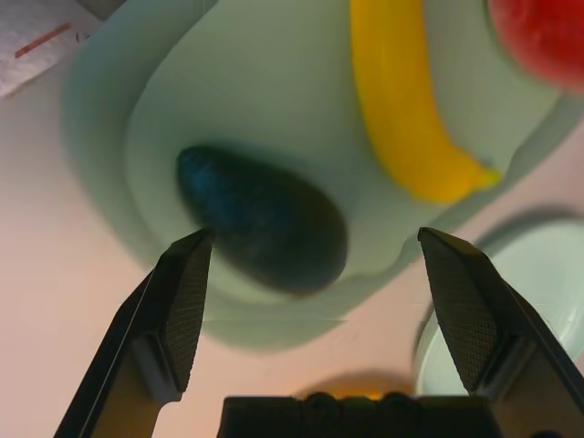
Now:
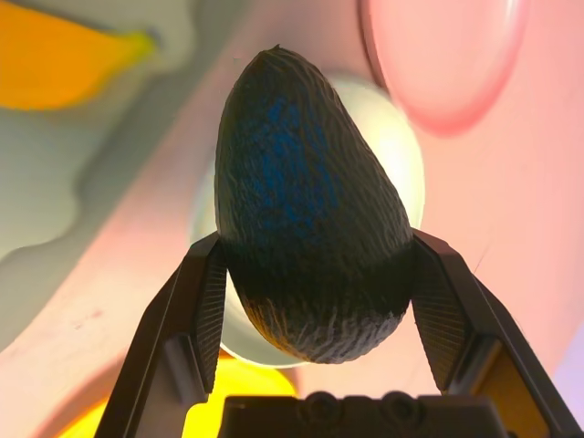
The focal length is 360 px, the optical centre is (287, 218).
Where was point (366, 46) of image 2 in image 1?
out of view
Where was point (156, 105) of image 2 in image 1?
[460, 207]
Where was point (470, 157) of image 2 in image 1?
out of view
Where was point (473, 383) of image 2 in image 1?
on the gripper
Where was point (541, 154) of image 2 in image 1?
out of view
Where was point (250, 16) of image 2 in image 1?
[544, 164]
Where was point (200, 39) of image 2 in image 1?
[507, 171]
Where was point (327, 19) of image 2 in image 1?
out of view
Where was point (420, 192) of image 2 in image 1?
out of view
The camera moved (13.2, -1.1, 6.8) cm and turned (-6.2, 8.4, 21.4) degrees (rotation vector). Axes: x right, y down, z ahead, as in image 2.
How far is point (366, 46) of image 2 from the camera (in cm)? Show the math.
In image 1: out of view, so can't triangulate
Depth ~ 23.8 cm
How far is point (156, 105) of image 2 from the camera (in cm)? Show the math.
In image 1: (460, 207)
Lens distortion: small
Without the rotation = (460, 207) rotated by (6.2, -8.4, -21.4) degrees = (380, 119)
Shift in x = 380 - 156 = 224 px
Pixels from centre = 380 - 287 = 93 px
Depth = (focal length * move right - pixels from centre * move ahead) / shift = (360 * 13.2 - 93 * 6.8) / 224 = (4752 - 632.4) / 224 = 4119.6 / 224 = 18.4 cm
